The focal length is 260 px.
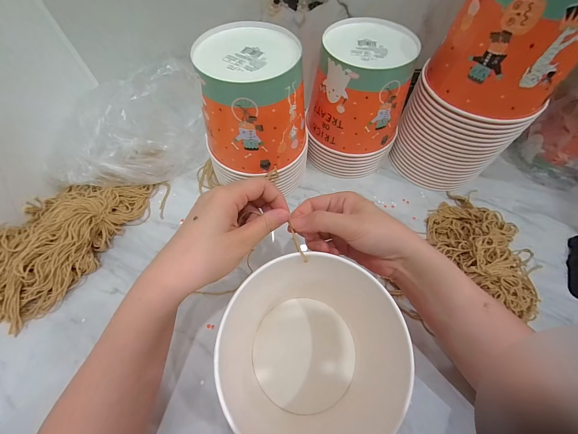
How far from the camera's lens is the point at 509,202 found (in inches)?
17.85

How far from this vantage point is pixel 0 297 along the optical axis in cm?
33.3

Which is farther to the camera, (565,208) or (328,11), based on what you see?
(565,208)

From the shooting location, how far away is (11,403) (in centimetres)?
30.3

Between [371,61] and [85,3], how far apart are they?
0.451 meters

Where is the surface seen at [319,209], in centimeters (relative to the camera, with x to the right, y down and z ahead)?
(3.4, -0.9, 28.4)

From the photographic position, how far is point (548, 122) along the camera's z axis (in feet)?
1.402

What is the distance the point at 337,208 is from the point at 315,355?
0.191 m

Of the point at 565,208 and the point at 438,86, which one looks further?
the point at 565,208

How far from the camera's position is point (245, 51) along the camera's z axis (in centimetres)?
32.1

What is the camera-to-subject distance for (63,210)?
14.25 inches

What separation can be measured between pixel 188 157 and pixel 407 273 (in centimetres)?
41.7

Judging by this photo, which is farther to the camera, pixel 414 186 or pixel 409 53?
pixel 414 186

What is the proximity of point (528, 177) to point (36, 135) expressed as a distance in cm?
83.6

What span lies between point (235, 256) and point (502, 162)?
550mm

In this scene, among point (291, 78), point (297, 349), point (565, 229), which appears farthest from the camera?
point (565, 229)

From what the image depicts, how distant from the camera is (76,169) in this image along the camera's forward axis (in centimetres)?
39.2

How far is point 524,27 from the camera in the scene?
10.21 inches

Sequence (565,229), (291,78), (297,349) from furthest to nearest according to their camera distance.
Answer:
1. (565,229)
2. (297,349)
3. (291,78)

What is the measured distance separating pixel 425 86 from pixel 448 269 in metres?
0.277

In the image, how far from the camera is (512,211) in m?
0.444

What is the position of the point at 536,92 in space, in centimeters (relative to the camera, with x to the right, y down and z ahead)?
(29.1, -14.6, 30.1)

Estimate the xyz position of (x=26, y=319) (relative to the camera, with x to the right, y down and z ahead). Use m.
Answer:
(-0.352, 0.137, 0.344)
